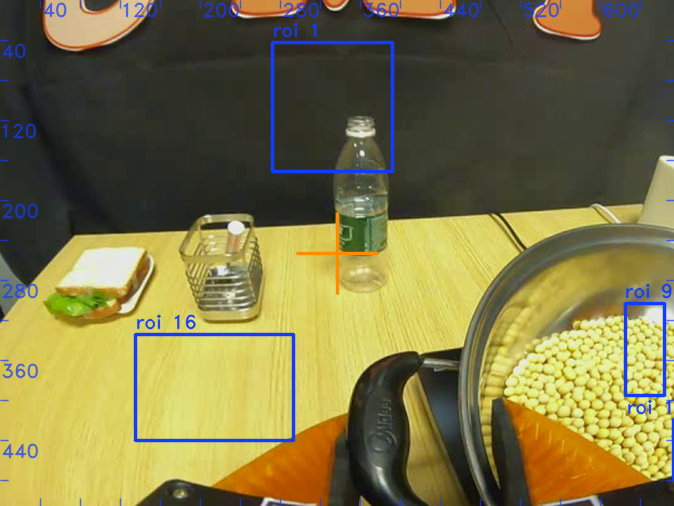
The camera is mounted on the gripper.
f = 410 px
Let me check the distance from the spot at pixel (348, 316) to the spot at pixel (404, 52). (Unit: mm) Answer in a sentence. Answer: The direct distance between the spot at pixel (348, 316) and the spot at pixel (404, 52) works out to 481 millimetres.
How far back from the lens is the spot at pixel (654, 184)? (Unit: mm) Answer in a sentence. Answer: The camera is separated from the spot at pixel (654, 184) by 467 millimetres.
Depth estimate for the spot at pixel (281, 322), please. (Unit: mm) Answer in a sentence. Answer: In this image, the depth of the spot at pixel (281, 322) is roughly 452 millimetres.
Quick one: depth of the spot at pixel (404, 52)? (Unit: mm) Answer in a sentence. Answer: The camera is separated from the spot at pixel (404, 52) by 578 millimetres.
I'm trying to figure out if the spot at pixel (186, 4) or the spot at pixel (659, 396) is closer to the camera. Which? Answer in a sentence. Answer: Depth-wise, of the spot at pixel (186, 4) and the spot at pixel (659, 396), the nearer is the spot at pixel (659, 396).
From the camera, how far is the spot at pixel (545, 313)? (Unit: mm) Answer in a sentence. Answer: From where the picture was taken, the spot at pixel (545, 313) is about 208 millimetres away.
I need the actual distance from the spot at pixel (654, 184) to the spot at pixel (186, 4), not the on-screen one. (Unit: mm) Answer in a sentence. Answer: The segment joining the spot at pixel (654, 184) and the spot at pixel (186, 4) has a length of 841 millimetres.
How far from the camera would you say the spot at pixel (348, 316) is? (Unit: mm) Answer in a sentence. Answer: The spot at pixel (348, 316) has a depth from the camera of 455 millimetres.
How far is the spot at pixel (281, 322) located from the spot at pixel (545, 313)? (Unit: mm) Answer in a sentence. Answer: The segment joining the spot at pixel (281, 322) and the spot at pixel (545, 313) has a length of 310 millimetres.
